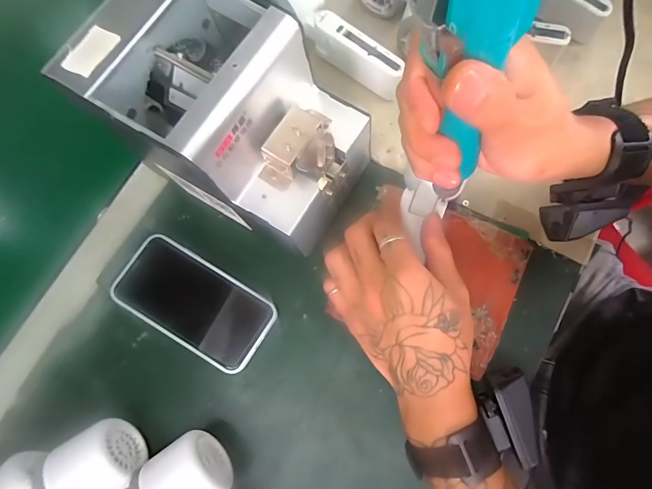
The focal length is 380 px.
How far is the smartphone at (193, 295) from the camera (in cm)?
34.9
